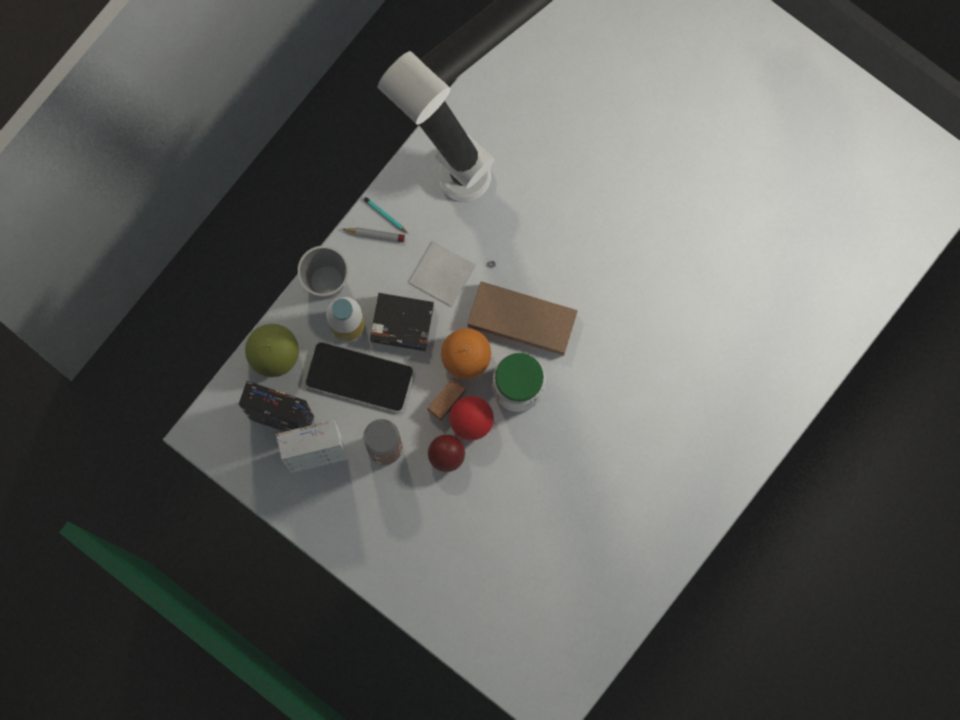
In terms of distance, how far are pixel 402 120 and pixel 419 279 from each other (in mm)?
865

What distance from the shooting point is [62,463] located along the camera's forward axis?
411.6cm

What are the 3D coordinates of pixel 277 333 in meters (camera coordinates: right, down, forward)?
(-0.302, -0.039, 3.342)

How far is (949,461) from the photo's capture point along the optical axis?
4.12 m

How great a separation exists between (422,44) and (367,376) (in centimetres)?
105.7

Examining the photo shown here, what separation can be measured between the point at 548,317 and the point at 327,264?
1.136 ft

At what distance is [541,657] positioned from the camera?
3.33m

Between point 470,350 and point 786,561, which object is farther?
point 786,561

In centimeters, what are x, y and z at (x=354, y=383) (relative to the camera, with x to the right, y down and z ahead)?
(-19.0, 3.6, 339.2)

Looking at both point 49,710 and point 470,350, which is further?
point 49,710

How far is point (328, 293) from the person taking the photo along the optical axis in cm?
333.6

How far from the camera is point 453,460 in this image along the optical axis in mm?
3331

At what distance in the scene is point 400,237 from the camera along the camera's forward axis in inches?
134.81

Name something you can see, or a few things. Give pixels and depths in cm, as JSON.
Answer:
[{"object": "phone", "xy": [359, 377], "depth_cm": 339.4}, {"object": "cup", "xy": [323, 271], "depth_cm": 342.4}]

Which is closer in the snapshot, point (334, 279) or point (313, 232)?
point (334, 279)

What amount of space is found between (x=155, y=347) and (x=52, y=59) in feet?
1.93

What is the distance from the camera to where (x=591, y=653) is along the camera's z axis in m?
3.34

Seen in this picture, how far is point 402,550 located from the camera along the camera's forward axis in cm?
336.0
